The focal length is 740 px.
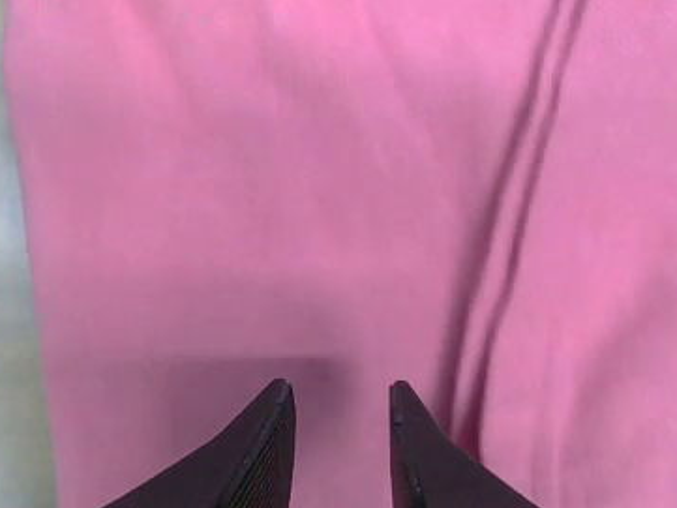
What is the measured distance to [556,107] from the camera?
17.8 centimetres

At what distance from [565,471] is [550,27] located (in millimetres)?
110

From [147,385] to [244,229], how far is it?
0.04m

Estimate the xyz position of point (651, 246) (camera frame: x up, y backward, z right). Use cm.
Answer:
(0.2, -18.5, 8.0)

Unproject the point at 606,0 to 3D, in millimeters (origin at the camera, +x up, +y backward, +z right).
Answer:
(61, -178, 65)

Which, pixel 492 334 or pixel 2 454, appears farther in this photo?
pixel 492 334

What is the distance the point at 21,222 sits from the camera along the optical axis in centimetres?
15.4

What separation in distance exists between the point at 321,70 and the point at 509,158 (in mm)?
49

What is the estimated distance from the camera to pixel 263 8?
0.530ft

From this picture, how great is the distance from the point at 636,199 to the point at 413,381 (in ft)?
0.24

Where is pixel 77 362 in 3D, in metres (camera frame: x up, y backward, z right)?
(-0.023, -0.156, -0.055)

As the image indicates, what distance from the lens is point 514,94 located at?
176 millimetres

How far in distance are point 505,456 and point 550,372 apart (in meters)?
0.02

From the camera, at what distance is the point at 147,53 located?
0.516 feet

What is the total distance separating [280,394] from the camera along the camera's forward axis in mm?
134

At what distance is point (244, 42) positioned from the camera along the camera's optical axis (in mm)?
161

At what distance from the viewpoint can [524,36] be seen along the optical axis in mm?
176

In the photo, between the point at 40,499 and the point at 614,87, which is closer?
the point at 40,499

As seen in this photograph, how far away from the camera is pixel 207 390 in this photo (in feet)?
0.54

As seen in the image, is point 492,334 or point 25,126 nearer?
point 25,126

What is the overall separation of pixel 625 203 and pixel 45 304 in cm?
13.8
